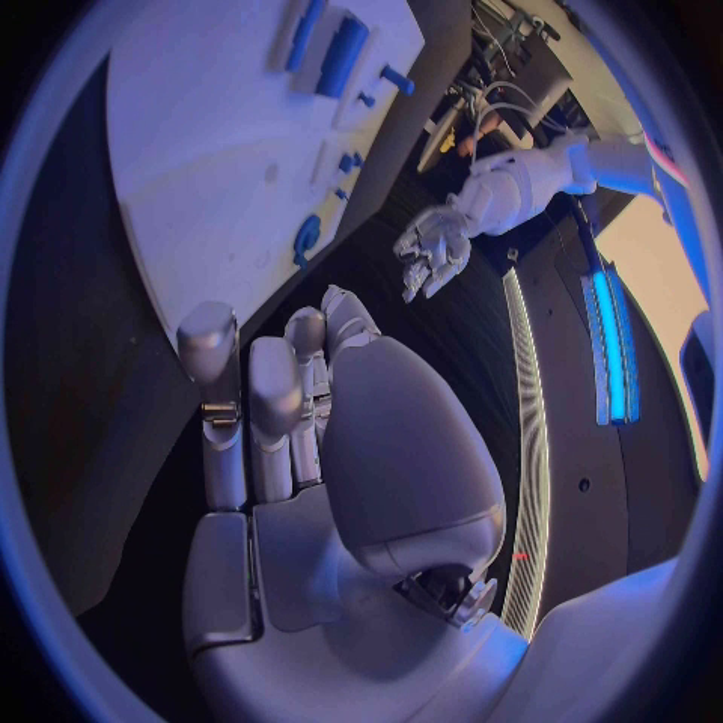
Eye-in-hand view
Operator: What depth does the camera see the surface at (x=243, y=306) at?
Robot: 25.9 cm
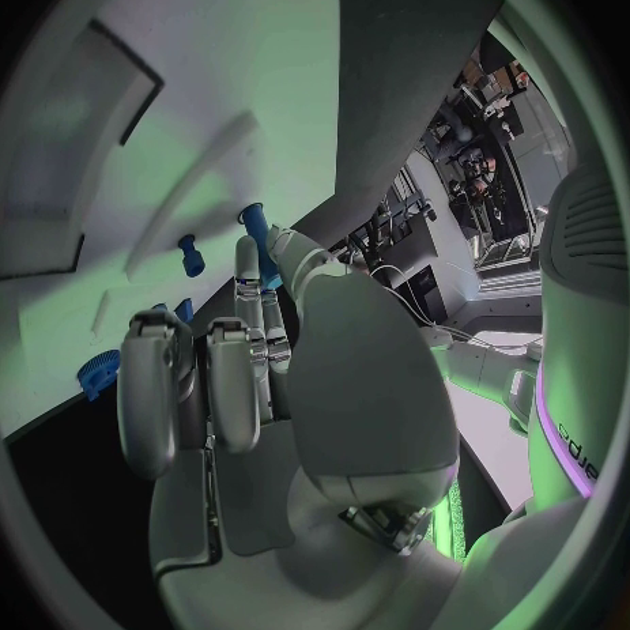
Operator: What depth does the camera see the surface at (x=363, y=174) at?
Robot: 21.8 cm
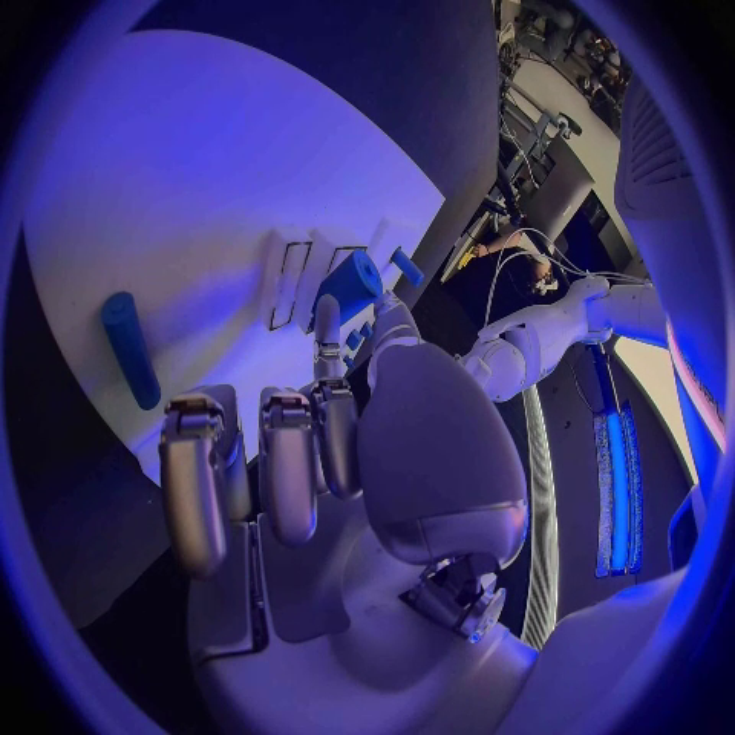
Operator: What depth does the camera see the surface at (x=291, y=163) at?
Robot: 7.5 cm
